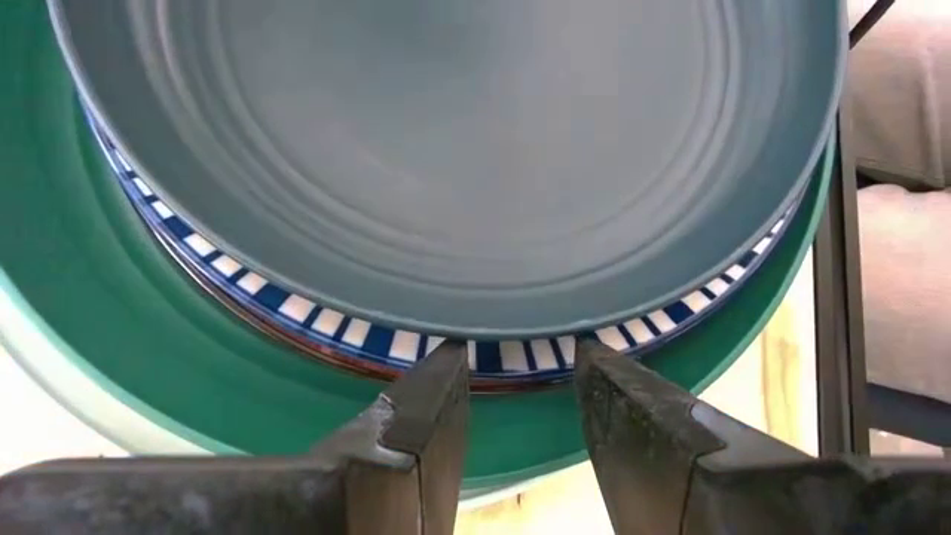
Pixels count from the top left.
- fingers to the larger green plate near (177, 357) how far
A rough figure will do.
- Around 3 inches
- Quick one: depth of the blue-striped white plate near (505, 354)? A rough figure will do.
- Around 4 inches
